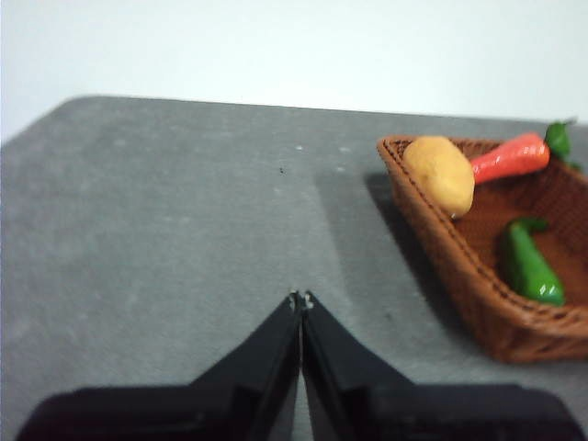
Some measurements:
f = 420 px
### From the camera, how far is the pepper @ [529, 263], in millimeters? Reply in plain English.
In this image, the depth of the pepper @ [529, 263] is roughly 311 mm.

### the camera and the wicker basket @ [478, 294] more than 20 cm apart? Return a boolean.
True

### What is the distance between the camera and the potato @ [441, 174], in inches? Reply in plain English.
Along the camera's viewing axis, the potato @ [441, 174] is 14.9 in out.

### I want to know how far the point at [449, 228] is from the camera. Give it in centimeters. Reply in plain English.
Measured from the camera, the point at [449, 228] is 29.8 cm away.

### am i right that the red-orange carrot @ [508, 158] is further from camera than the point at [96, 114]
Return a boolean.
False

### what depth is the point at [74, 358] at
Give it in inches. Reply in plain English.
In this image, the depth of the point at [74, 358] is roughly 9.8 in.

